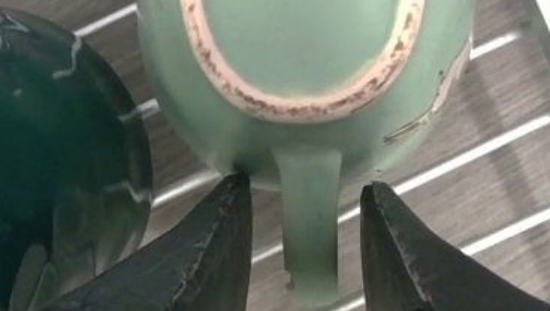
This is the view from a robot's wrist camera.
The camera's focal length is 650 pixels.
What's the distance from my viewpoint to the point at column 242, row 41? approx. 11.3 cm
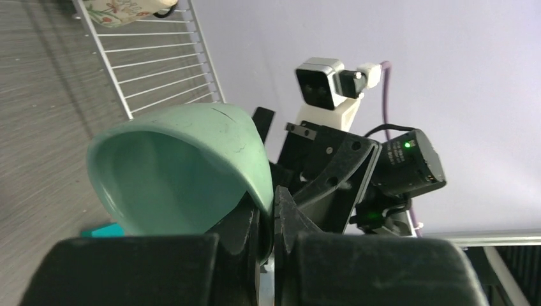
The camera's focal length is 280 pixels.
What's the distance from my viewpoint to the point at column 155, row 172? approx. 15.1 cm
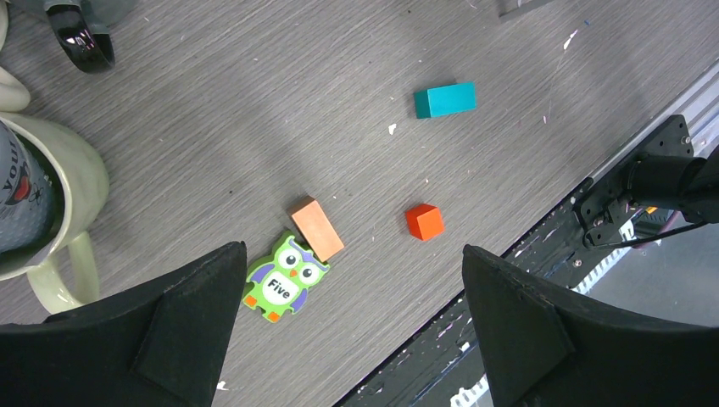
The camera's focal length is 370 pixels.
What's the distance from my viewpoint to the point at column 647, row 64? approx. 44.1 cm
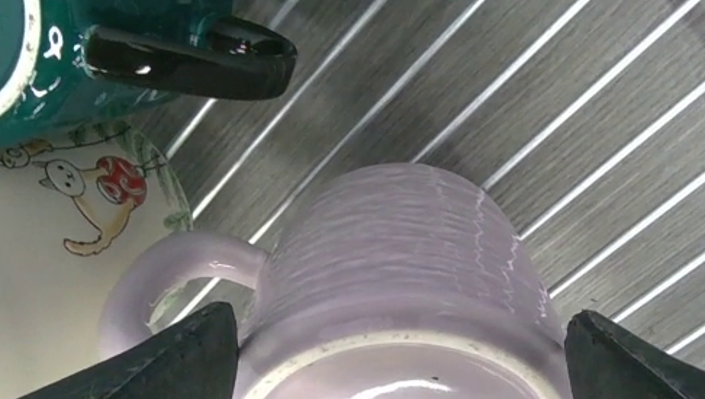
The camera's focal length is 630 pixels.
What's the distance from my viewpoint to the point at column 225, row 193? approx. 29.9 cm
